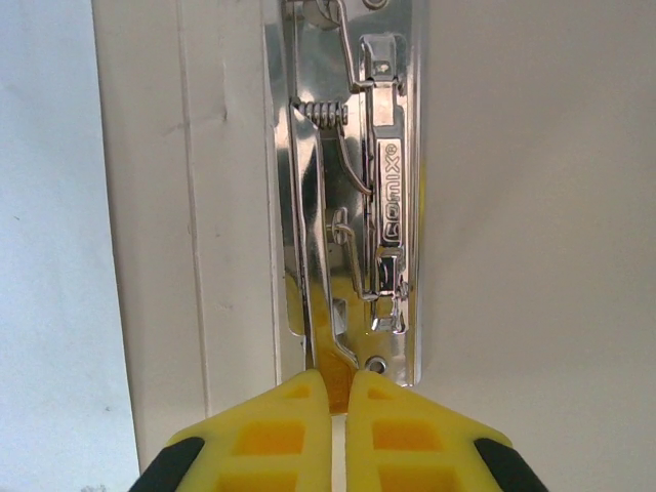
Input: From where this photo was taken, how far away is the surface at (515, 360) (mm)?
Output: 109
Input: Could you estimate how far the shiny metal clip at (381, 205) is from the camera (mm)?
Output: 88
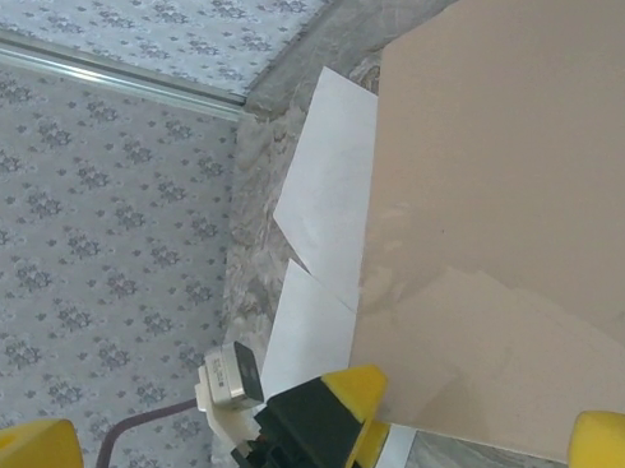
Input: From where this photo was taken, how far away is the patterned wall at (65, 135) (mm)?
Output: 821
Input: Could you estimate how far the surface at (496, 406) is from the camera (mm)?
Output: 310
